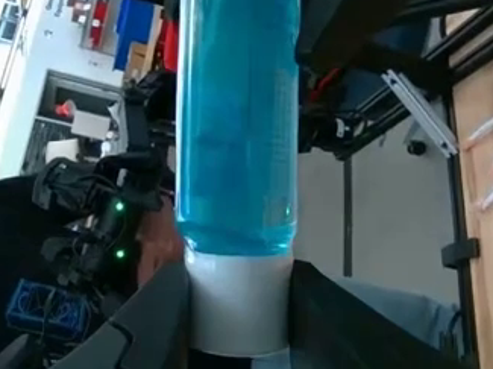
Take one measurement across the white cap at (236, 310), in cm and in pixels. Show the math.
Real size ≈ 2.0 cm
Edges: (234, 356), (239, 257)
Apparent size = sqrt((239 - 234)^2 + (356 - 257)^2) = 99 px
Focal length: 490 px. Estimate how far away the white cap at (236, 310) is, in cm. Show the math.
Depth = focal length * real size / apparent size = 490 * 2.0 / 99 = 9.9 cm
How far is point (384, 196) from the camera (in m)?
2.14
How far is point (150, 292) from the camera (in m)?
0.09
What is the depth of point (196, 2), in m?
0.10
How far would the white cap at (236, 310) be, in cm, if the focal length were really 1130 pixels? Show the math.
Depth = focal length * real size / apparent size = 1130 * 2.0 / 99 = 22.8 cm
